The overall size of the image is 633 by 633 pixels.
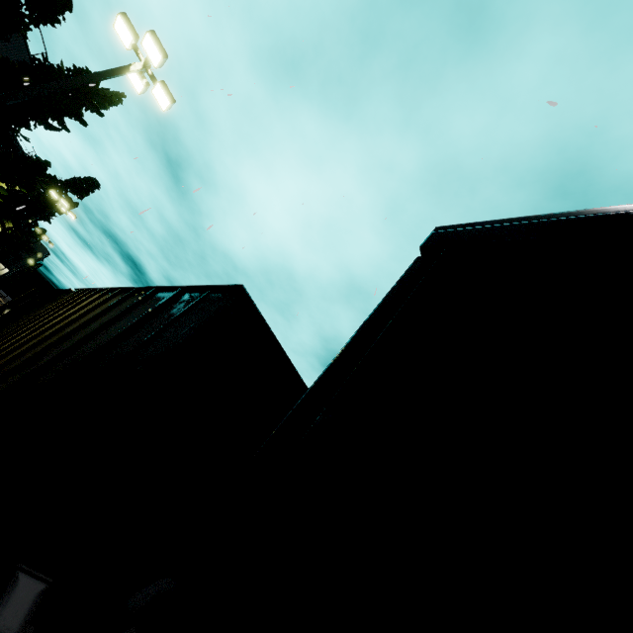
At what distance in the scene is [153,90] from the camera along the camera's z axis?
34.3 ft

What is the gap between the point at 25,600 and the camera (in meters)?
2.11

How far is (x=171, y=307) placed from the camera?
418cm

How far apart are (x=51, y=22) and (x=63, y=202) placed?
1545 cm

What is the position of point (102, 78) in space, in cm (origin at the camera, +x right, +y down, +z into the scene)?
(-626, -696, 926)

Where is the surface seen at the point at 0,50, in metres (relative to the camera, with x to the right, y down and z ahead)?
(-20.56, -17.28, 20.59)

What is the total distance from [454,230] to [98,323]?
564 cm

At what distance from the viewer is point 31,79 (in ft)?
53.6

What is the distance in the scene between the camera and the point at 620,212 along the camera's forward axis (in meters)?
1.53

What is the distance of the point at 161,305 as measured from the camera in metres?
4.23

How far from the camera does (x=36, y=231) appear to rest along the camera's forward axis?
6475 cm

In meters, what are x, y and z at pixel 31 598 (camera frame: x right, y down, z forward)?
(-1.94, 1.92, 2.15)

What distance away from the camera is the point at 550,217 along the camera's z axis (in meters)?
1.75

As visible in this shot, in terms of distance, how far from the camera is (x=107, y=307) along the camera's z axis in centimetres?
578
